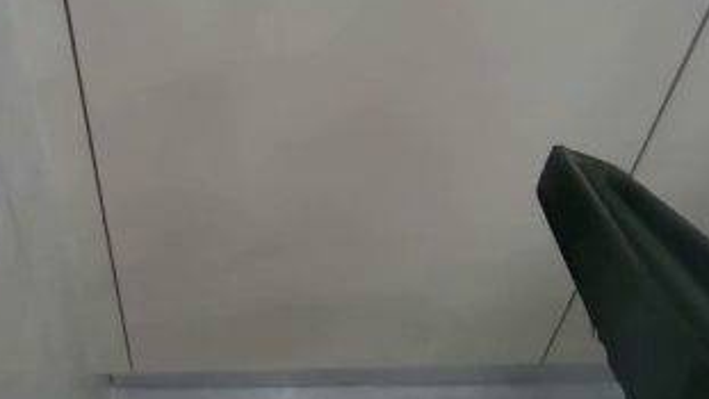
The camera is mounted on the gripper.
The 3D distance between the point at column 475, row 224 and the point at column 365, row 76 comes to 17 centimetres.
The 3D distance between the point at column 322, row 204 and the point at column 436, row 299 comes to 16 centimetres.
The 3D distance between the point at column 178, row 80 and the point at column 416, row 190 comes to 20 centimetres.
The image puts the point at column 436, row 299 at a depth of 68 centimetres.
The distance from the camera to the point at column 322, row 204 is 58 centimetres.
